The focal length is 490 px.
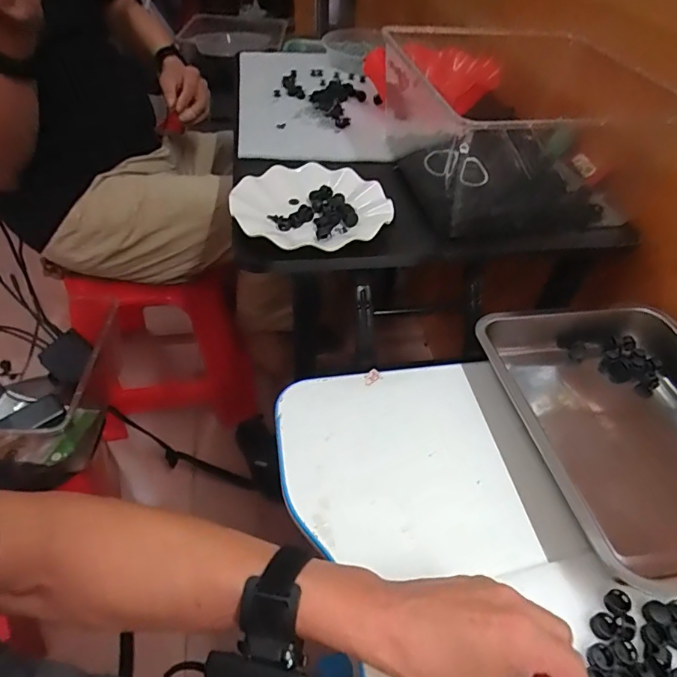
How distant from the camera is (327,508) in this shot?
43.4 cm

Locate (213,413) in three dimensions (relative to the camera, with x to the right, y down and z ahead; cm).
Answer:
(-31.2, 18.8, 121.5)

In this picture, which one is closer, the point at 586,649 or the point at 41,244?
the point at 586,649

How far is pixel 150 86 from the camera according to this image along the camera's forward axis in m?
0.871

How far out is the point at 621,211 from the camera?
0.625m

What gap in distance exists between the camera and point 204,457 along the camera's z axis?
1.182 m

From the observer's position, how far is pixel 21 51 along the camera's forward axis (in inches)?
23.47

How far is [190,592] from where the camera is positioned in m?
0.311

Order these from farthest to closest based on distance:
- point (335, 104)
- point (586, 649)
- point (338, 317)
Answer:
point (338, 317), point (335, 104), point (586, 649)

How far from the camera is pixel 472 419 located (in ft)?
1.682

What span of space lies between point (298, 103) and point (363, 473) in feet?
2.125

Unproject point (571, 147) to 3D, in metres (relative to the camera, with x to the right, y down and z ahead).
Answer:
(0.343, -0.282, 0.716)

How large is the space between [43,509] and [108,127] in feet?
2.480

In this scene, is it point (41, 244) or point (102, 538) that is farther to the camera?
point (41, 244)

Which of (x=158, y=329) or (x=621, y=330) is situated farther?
(x=158, y=329)

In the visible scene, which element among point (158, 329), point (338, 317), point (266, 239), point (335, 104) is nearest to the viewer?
point (266, 239)

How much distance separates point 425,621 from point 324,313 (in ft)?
2.894

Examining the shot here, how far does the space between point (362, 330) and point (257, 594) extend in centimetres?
46.1

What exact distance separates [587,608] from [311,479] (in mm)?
243

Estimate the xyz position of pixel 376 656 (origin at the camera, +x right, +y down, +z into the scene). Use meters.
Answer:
(0.022, 0.188, 0.288)

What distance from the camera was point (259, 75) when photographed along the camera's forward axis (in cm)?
96.3

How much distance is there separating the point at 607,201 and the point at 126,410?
104.9cm

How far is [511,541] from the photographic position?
41.9cm
